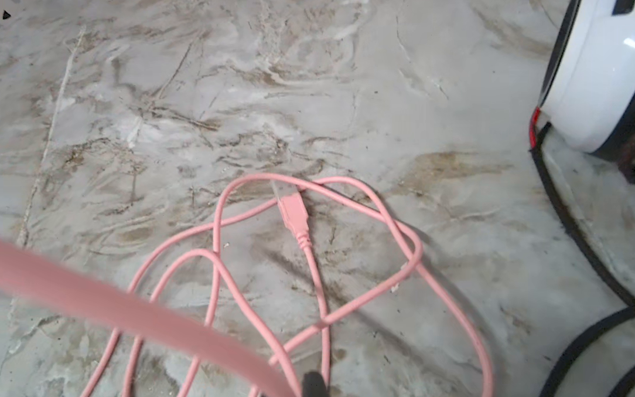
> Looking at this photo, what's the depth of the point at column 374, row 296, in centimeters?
I'd estimate 22.2 centimeters.
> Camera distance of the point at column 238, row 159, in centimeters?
29.2 centimeters or so.
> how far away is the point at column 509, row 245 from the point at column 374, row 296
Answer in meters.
I get 0.077 meters.
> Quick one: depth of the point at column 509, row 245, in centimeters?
Looks like 22.2 centimeters.
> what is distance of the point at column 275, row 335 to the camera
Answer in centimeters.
Around 22.3 centimeters.
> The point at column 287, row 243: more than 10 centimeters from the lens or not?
yes
